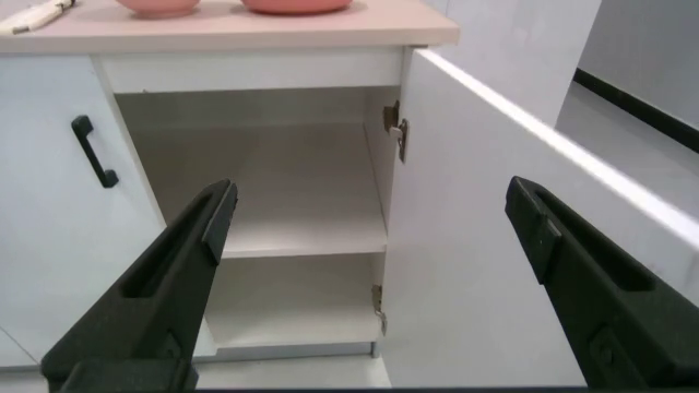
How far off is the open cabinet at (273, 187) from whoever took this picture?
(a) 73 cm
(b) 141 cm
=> (a) 73 cm
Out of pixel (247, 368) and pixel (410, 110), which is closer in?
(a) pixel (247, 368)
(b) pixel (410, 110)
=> (b) pixel (410, 110)
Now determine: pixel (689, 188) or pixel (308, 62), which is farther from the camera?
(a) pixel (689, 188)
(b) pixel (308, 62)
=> (a) pixel (689, 188)
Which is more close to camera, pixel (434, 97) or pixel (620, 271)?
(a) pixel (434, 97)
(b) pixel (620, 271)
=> (b) pixel (620, 271)
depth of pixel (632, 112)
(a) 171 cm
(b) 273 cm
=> (a) 171 cm
